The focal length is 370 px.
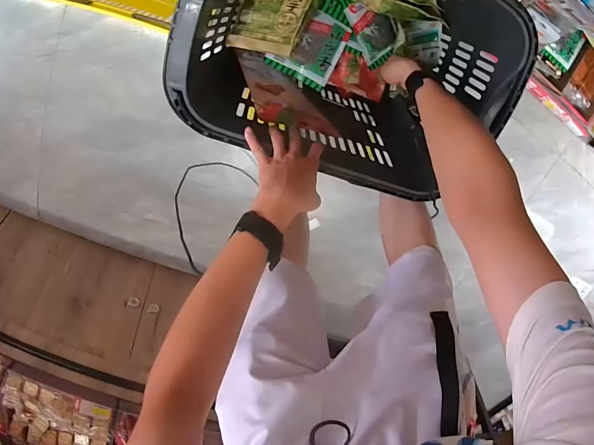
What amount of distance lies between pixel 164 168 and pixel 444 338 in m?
0.85

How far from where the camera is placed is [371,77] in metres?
0.79

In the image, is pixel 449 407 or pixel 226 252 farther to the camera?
pixel 449 407

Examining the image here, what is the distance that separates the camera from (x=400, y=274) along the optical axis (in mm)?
580

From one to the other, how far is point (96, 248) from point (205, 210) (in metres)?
0.48

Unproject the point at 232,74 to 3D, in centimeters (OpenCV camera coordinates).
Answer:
(-11.5, -26.2, 61.7)

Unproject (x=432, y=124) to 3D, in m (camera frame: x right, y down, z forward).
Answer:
(0.164, -0.120, 0.421)

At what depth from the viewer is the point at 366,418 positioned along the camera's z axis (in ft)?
1.46

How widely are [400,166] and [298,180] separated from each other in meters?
0.27

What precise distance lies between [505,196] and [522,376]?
0.16 meters

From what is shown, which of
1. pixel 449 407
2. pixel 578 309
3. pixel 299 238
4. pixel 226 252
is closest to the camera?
pixel 578 309

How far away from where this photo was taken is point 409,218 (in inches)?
28.12

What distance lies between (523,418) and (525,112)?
3.659 feet

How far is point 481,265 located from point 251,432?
355 millimetres

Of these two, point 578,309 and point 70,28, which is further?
point 70,28

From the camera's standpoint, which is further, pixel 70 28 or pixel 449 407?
pixel 70 28

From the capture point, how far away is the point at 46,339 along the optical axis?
2.688ft

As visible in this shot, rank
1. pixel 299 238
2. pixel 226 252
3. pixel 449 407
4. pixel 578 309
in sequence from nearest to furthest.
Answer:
pixel 578 309, pixel 226 252, pixel 449 407, pixel 299 238

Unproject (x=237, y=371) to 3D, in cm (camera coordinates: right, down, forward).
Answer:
(-8.2, 20.1, 47.3)

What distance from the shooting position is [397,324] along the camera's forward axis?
20.08 inches

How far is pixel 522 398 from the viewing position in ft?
0.67

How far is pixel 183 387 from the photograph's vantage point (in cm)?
30.1

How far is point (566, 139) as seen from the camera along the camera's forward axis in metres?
1.04
